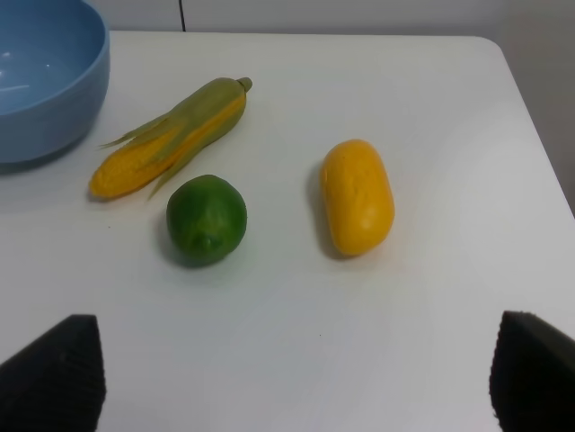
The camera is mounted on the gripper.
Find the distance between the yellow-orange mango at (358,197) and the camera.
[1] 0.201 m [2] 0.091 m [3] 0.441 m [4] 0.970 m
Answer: 3
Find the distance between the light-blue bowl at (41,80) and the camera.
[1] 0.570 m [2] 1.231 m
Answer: 1
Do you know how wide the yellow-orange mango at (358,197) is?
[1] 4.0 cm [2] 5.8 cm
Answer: 2
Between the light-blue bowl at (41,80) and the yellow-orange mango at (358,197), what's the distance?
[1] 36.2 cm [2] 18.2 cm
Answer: 1
